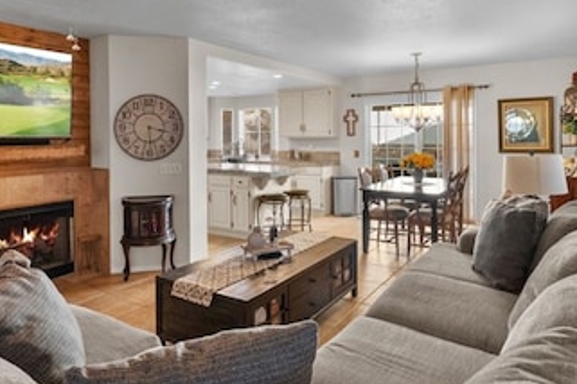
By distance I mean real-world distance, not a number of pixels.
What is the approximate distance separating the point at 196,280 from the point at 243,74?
3.87 meters

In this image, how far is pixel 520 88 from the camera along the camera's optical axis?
5.75 metres

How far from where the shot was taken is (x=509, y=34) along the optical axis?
4053 mm

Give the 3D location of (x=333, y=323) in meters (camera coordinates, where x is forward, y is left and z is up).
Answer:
(3.24, -0.31, -0.89)

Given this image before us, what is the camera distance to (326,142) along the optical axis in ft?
24.8

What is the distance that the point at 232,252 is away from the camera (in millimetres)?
3255

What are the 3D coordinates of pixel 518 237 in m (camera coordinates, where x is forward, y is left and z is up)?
(2.48, -1.26, -0.23)

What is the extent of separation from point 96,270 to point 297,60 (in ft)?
10.7

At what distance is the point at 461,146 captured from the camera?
6.22 metres

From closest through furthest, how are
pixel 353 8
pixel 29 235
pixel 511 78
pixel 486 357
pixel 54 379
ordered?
pixel 54 379
pixel 486 357
pixel 353 8
pixel 29 235
pixel 511 78

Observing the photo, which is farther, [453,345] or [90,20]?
[90,20]

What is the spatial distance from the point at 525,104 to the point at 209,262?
16.1 ft

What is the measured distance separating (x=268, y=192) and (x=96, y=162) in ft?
7.41

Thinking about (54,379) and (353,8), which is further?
(353,8)

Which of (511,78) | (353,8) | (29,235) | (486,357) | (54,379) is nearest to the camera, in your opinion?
(54,379)

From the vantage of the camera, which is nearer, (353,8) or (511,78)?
(353,8)

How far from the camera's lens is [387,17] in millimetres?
3405

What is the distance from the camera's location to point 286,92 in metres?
7.52

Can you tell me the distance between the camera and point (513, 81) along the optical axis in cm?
579

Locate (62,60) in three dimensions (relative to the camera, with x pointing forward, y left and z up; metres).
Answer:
(4.09, 2.18, 1.29)

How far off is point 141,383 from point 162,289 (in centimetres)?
190

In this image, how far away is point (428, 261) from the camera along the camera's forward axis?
2.99 metres

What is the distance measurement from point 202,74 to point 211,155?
15.0 ft
